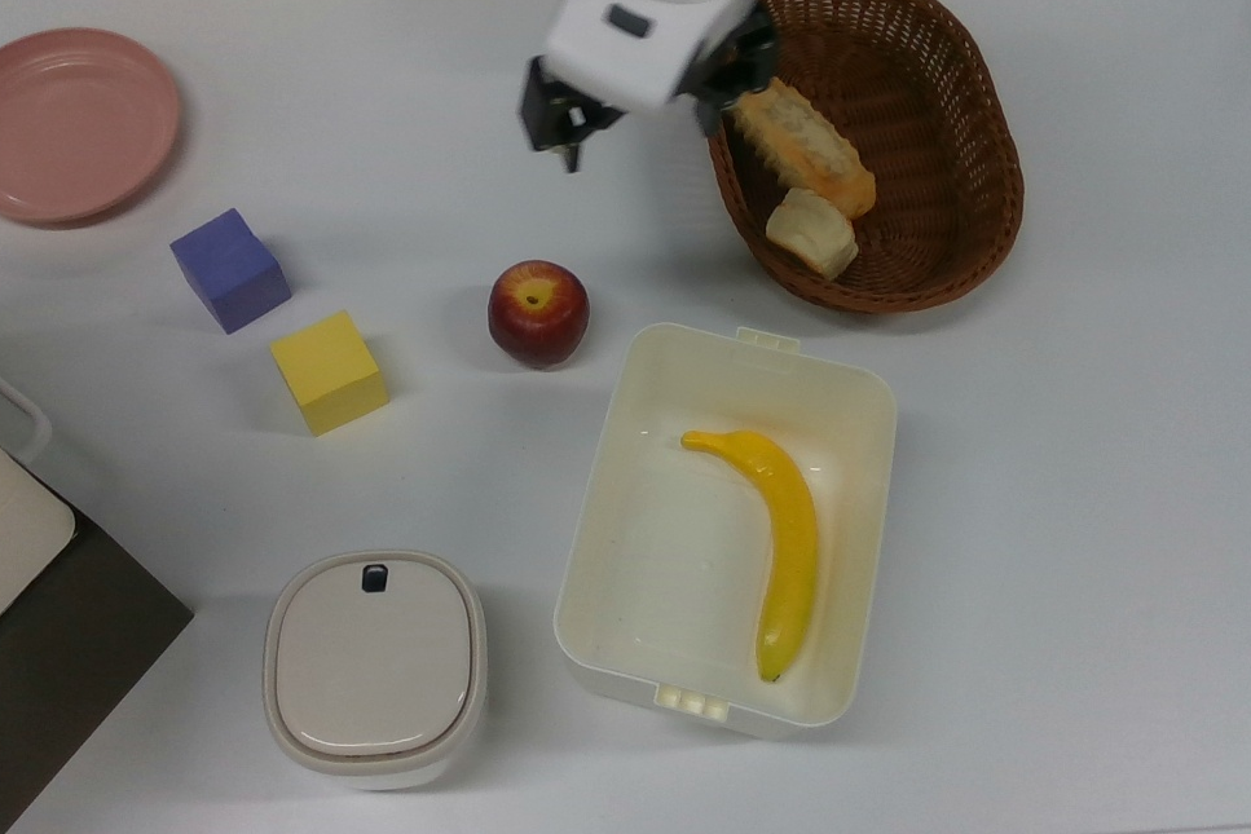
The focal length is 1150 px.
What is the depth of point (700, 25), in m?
0.525
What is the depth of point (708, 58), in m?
0.594
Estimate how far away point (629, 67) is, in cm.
52.5
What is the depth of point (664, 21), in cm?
52.4
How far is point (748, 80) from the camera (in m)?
0.689
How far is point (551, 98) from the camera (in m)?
0.630
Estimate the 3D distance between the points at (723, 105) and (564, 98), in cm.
11.6
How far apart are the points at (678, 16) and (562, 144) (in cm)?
17.1
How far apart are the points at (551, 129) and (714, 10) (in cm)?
16.2
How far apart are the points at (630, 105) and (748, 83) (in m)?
0.181
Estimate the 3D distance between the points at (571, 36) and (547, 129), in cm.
13.6
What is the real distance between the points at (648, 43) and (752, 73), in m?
0.168
